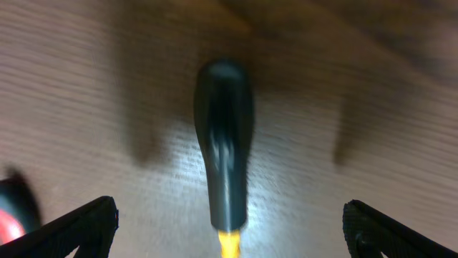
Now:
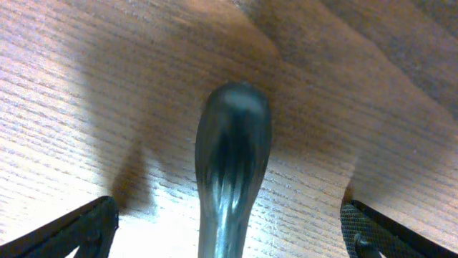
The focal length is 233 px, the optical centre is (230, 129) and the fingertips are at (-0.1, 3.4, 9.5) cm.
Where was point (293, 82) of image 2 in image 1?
[267, 53]
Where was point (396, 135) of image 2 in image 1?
[367, 88]
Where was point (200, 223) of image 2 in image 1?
[207, 179]
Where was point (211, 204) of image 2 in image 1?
[212, 162]
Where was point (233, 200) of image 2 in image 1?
[230, 157]
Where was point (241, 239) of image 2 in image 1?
[244, 190]
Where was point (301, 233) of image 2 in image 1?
[299, 187]
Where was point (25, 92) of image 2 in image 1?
[60, 74]
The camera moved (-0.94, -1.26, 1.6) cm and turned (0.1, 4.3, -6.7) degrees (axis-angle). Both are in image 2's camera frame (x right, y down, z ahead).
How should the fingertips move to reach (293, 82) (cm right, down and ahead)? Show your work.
Match in image 1: (267, 53)
Lens distortion: small
Without the rotation = (267, 53) rotated by (-0.1, -4.3, 6.7) degrees = (258, 58)
Disparity in x = 258 - 293 = -35 px
Pixels from centre = 258 - 230 = 28 px
Depth = (focal length · move right - pixels from centre · move ahead) / disparity = (233 · (-0.94) - 28 · 1.6) / (-35) = (-219.02 - 44.8) / (-35) = -263.82 / (-35) = 7.5 cm
Right of the camera = (x - centre x) · depth / focal length = (293 - 230) · 7.5 / 233 = 2.0 cm
Down from the camera = (y - centre y) · depth / focal length = (82 - 129) · 7.5 / 233 = -1.5 cm
Offset = (right, down, depth) - fingertips = (2.0, -1.5, 7.5) - (-0.1, 3.4, 9.5) = (2.1, -4.9, -2.0) cm
Would closing now pinch that exact spot? no
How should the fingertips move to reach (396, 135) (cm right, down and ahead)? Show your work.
Match in image 1: (367, 88)
Lens distortion: small
Without the rotation = (367, 88) rotated by (-0.1, -4.3, 6.7) degrees = (348, 105)
Disparity in x = 348 - 396 = -48 px
Pixels from centre = 348 - 230 = 118 px
Depth = (focal length · move right - pixels from centre · move ahead) / disparity = (233 · (-0.94) - 118 · 1.6) / (-48) = (-219.02 - 188.8) / (-48) = -407.82 / (-48) = 8.5 cm
Right of the camera = (x - centre x) · depth / focal length = (396 - 230) · 8.5 / 233 = 6.1 cm
Down from the camera = (y - centre y) · depth / focal length = (135 - 129) · 8.5 / 233 = 0.2 cm
Offset = (right, down, depth) - fingertips = (6.1, 0.2, 8.5) - (-0.1, 3.4, 9.5) = (6.2, -3.2, -1.0) cm
Would closing now pinch that exact spot? no
